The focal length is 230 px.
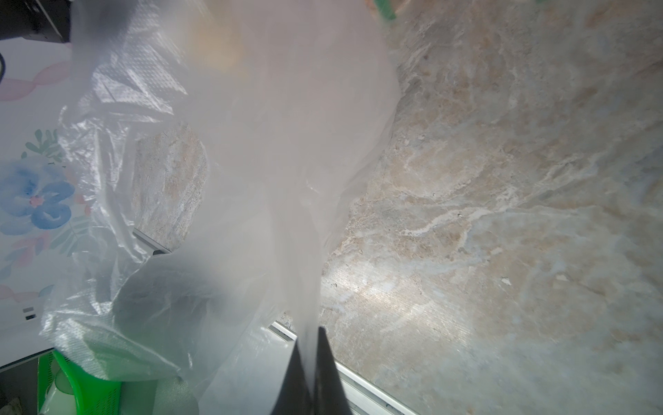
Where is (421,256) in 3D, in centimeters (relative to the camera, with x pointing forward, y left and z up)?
(28.2, -12.7, -5.5)

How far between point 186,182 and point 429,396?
515mm

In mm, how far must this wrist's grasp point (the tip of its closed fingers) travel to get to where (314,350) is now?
18

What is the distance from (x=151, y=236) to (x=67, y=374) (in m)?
0.341

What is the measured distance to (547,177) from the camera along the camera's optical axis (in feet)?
0.749

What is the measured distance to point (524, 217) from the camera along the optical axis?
0.237 m

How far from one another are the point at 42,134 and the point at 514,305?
0.828m

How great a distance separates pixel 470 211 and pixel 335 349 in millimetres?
251

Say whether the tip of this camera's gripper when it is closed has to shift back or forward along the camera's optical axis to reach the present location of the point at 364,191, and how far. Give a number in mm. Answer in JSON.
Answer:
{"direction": "forward", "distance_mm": 214}

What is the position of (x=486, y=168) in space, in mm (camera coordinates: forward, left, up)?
(250, -183, 39)

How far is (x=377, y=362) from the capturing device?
0.311 m

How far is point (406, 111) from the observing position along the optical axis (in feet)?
0.926

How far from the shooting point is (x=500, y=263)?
0.812 ft

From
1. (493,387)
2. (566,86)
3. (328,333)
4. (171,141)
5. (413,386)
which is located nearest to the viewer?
(566,86)

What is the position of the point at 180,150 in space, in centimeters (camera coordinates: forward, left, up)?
(47.3, 27.7, 10.7)

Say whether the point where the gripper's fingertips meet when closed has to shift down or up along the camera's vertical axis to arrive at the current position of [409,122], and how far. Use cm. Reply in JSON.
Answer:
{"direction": "up", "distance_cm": 14.6}

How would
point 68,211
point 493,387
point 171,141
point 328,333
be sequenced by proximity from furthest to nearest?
1. point 68,211
2. point 171,141
3. point 328,333
4. point 493,387

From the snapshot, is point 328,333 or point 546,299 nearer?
point 546,299

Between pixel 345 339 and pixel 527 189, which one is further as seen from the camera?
pixel 345 339

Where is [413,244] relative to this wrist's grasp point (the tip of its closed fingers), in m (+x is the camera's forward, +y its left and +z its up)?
(0.190, -0.118, 0.008)

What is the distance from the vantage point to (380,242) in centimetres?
30.3

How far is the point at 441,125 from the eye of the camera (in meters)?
0.267

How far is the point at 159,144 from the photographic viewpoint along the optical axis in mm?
503

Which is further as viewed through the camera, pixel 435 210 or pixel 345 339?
pixel 345 339

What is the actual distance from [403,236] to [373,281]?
7.0 cm

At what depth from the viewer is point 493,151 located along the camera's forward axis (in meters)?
0.247

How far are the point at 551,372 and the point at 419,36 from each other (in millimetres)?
363
